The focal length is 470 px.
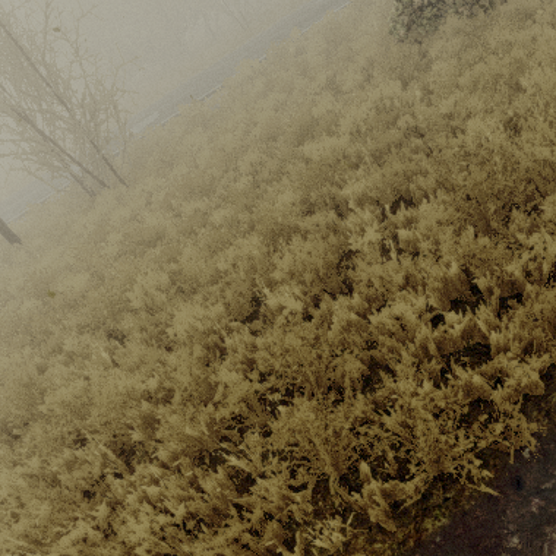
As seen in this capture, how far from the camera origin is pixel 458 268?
4212 millimetres

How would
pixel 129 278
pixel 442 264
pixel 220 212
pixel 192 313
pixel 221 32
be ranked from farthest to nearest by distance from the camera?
1. pixel 221 32
2. pixel 220 212
3. pixel 129 278
4. pixel 192 313
5. pixel 442 264

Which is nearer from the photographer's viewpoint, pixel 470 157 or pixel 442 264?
pixel 442 264

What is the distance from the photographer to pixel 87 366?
604 centimetres

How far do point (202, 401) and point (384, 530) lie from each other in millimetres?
2291

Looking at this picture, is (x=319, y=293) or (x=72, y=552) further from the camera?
(x=319, y=293)

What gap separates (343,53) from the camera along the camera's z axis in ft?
38.6

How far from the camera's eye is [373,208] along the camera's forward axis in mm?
6043

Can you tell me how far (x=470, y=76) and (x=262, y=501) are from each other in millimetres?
6711

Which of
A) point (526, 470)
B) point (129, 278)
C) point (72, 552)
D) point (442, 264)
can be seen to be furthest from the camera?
point (129, 278)

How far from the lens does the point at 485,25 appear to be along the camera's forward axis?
327 inches

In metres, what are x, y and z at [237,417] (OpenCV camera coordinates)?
(-0.37, 1.27, 4.11)

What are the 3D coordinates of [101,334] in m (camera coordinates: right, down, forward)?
(-2.71, 0.89, 7.11)

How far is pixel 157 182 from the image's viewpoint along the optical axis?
36.5 feet

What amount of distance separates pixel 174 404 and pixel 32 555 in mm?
1821

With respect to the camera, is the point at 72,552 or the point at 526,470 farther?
the point at 72,552

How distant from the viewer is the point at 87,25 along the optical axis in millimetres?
32347

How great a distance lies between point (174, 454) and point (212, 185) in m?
6.21

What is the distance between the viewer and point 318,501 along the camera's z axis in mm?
3396

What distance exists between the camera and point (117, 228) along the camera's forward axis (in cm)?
996

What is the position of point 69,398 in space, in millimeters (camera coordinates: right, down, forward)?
(-2394, 1402, 5238)

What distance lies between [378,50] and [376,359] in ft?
31.3
